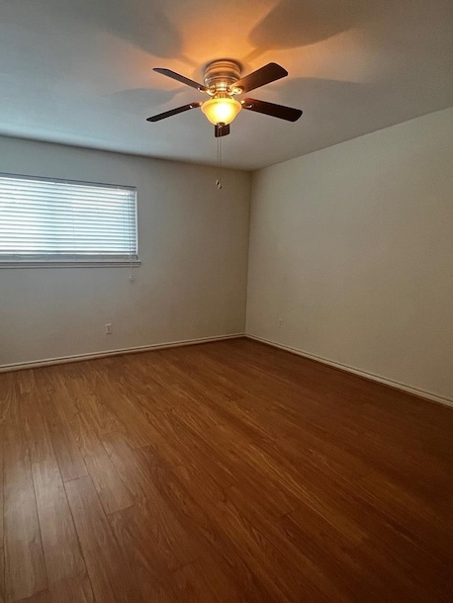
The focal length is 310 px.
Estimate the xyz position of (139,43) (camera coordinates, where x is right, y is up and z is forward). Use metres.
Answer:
(-0.51, 1.46, 1.77)

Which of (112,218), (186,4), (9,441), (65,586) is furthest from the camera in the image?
(112,218)

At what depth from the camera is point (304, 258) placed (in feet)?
13.5

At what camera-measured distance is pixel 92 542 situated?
1.34 meters

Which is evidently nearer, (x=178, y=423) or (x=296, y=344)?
(x=178, y=423)

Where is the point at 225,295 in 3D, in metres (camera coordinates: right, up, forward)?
(-0.07, 0.08, 4.81)

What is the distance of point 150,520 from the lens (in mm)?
1482

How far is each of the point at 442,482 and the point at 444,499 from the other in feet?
0.53

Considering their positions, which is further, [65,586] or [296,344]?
[296,344]

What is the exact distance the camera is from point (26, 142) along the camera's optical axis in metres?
3.12

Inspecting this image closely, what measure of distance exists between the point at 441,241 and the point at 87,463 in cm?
333

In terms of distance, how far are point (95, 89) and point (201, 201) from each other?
2.24 m

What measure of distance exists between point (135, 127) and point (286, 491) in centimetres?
319

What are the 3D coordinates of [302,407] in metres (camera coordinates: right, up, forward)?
(0.63, -0.94, 2.76)

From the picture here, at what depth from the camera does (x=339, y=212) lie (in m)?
3.70

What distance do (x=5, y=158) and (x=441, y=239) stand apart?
167 inches

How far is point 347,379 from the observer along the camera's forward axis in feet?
11.4

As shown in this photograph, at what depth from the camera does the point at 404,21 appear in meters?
1.77

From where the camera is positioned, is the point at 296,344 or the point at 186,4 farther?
the point at 296,344

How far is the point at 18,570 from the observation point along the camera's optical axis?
117 cm

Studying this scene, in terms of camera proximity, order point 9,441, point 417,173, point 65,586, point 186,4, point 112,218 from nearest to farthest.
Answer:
point 65,586
point 186,4
point 9,441
point 417,173
point 112,218

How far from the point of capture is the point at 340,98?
2567 millimetres

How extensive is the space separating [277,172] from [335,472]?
372cm
